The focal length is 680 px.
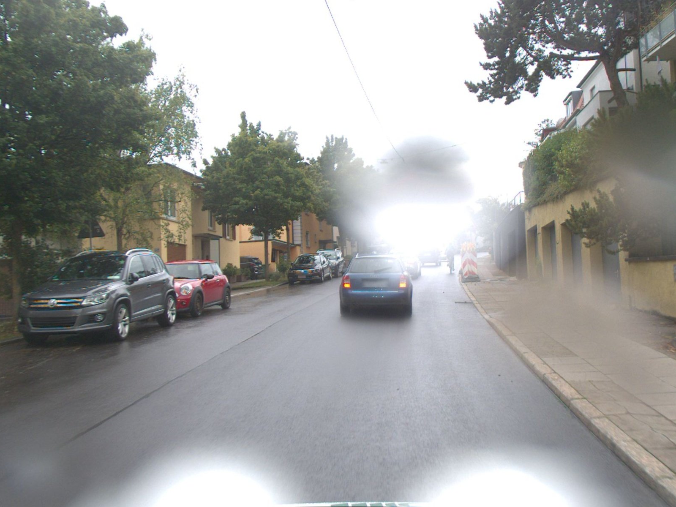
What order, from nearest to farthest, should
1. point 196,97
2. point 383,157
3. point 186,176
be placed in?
1. point 196,97
2. point 186,176
3. point 383,157

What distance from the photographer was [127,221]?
31.9 meters

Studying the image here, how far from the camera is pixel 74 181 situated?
55.6 ft

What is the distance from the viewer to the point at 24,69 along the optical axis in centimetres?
1253

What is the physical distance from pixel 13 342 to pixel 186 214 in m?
21.9

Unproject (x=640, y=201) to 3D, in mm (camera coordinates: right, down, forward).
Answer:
(5953, -982, 13324)

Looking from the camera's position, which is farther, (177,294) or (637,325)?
(177,294)

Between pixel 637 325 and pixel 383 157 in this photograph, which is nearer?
pixel 637 325

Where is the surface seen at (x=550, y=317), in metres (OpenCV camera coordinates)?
(4.05, 1.16, 12.96)

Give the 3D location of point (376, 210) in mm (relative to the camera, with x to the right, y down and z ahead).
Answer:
(3606, -3794, 63388)

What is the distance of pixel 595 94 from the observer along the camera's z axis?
3447 cm

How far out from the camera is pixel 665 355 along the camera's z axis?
825cm

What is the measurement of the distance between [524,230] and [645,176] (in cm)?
1784

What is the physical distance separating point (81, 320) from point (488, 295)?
1214 centimetres

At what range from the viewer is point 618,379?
723 centimetres

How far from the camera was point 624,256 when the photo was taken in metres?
14.9

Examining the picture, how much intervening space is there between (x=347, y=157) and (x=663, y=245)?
1780 inches

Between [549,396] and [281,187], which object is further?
[281,187]

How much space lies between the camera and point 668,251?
39.1 ft

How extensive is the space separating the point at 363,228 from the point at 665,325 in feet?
190

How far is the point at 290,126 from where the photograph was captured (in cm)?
4371

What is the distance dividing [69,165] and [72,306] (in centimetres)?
455

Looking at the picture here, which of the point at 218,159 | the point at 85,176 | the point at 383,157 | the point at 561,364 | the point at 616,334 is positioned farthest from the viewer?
the point at 383,157
